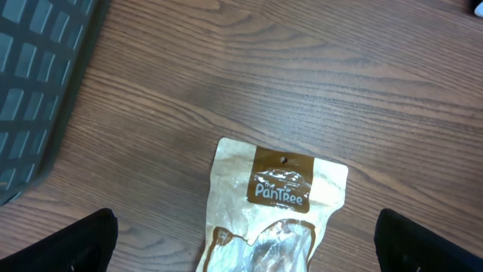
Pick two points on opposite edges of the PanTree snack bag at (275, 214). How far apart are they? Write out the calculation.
True span ≈ 13.9 cm
Edges: (207, 204), (327, 222)
Span in pixels = √((327 - 207)² + (222 - 204)²) = 121 px
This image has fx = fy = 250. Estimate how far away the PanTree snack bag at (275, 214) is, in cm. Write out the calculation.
Distance = focal length · true span / span in pixels = 250 · 13.9 / 121 = 28.7 cm
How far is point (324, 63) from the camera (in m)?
0.286
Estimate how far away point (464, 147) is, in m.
0.289
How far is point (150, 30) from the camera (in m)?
0.284
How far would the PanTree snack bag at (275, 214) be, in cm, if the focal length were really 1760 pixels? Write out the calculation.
Distance = focal length · true span / span in pixels = 1760 · 13.9 / 121 = 202.2 cm
